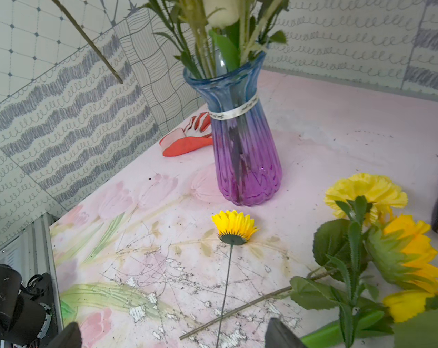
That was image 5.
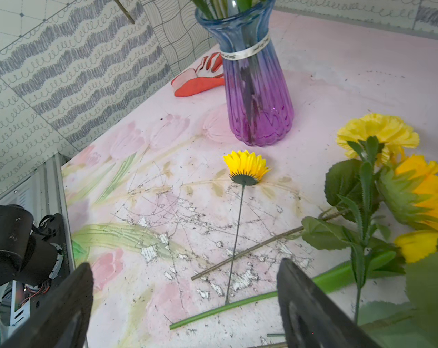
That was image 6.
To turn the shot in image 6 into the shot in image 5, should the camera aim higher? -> yes
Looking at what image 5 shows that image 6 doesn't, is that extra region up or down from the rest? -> up
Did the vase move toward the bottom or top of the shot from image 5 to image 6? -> top
